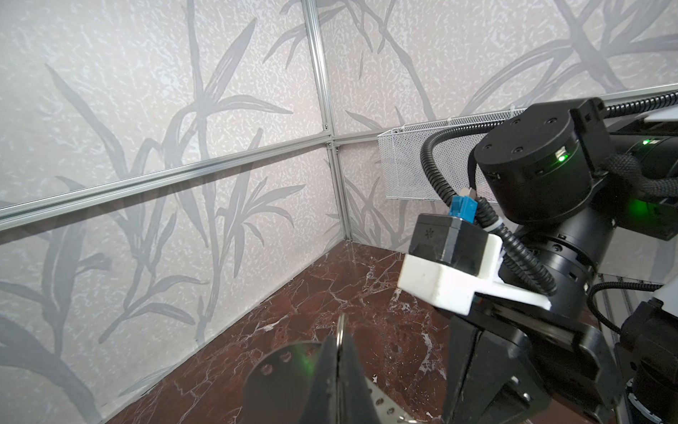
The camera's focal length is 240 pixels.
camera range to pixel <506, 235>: 5.8in
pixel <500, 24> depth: 20.9in
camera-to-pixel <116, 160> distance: 19.0in
